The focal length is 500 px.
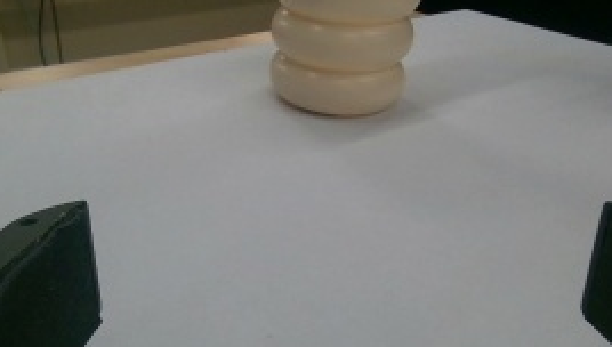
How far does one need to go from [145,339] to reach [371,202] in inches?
5.53

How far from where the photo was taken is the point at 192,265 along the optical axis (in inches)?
8.54

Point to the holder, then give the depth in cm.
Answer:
[345, 33], 33.4 cm

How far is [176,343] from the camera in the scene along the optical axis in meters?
0.179

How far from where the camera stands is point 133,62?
0.487m

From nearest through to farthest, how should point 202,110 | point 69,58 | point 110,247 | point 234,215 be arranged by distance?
point 110,247
point 234,215
point 202,110
point 69,58

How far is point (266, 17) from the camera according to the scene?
5.900 ft

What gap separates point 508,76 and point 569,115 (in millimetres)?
87

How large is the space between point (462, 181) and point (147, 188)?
0.596 ft

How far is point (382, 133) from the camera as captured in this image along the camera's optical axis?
349mm

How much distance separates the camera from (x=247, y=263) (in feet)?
0.724

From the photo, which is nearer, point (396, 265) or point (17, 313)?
point (17, 313)

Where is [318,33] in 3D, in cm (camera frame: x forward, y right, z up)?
(33.7, 0.8, 9.2)

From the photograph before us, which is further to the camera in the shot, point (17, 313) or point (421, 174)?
point (421, 174)

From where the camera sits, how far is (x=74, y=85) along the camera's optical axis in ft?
1.285

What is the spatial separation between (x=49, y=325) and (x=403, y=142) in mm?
286

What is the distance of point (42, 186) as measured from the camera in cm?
26.3

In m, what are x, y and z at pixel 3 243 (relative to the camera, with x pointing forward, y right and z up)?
(0.074, -0.047, -0.011)
